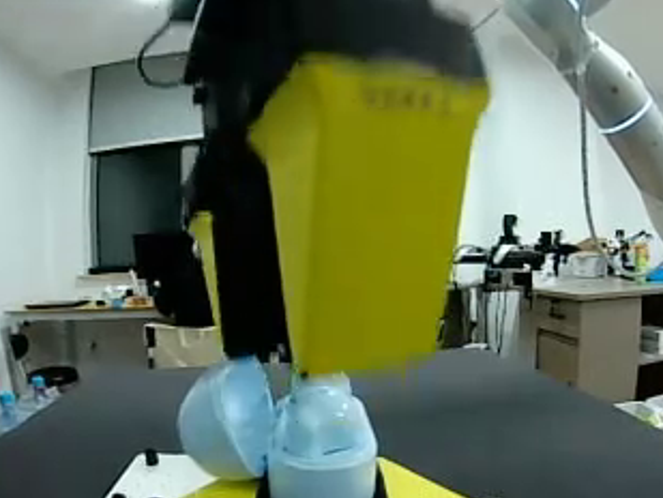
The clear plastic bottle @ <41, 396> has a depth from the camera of 1577 mm.
